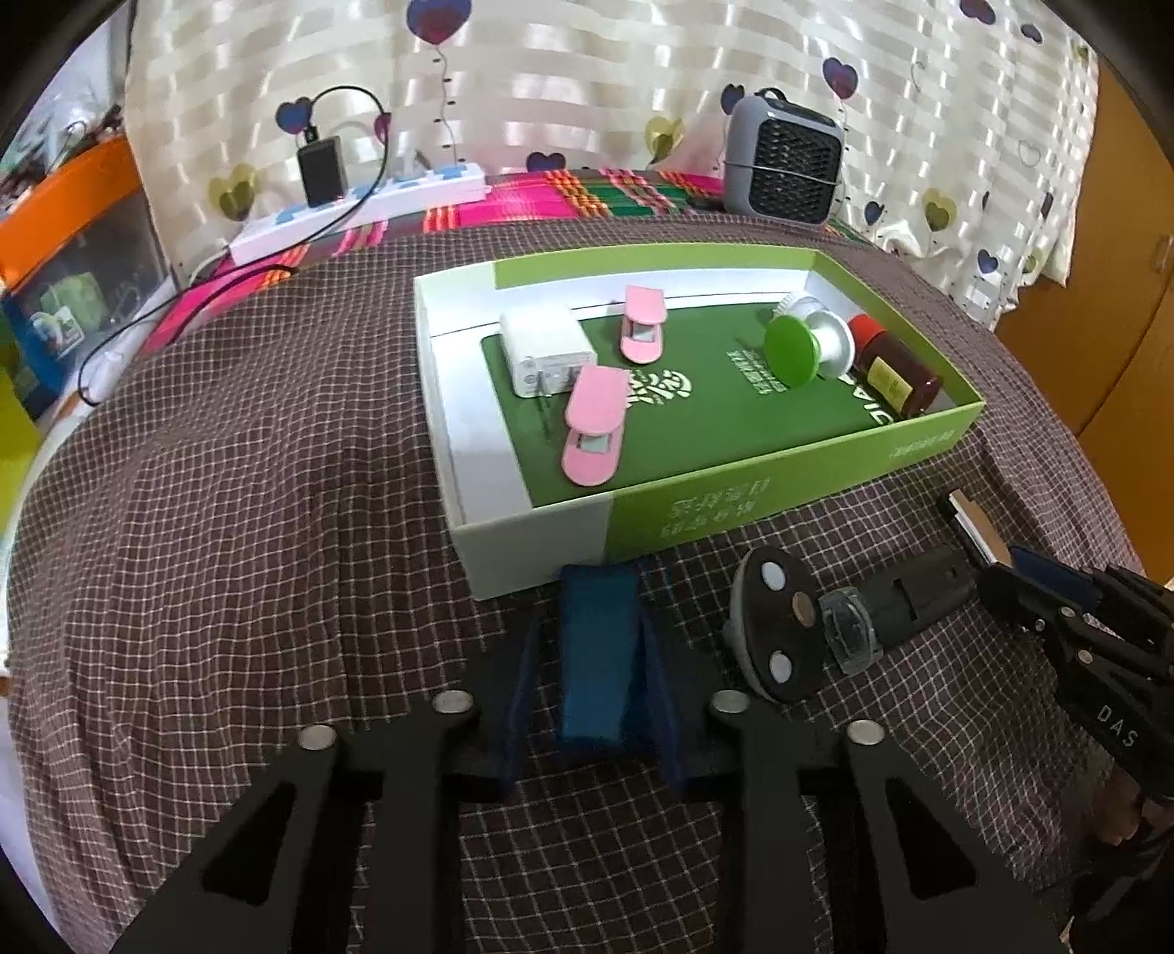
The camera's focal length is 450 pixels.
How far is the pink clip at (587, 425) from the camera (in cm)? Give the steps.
Real size: about 1.7 cm
Endpoints: (566, 422), (622, 430)
Apparent size = sqrt((622 - 566)^2 + (430 - 422)^2) = 57 px
Distance = focal length * real size / apparent size = 450 * 1.7 / 57 = 13.4 cm
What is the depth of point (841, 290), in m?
0.22
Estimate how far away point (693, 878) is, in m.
0.08
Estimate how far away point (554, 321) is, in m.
0.18
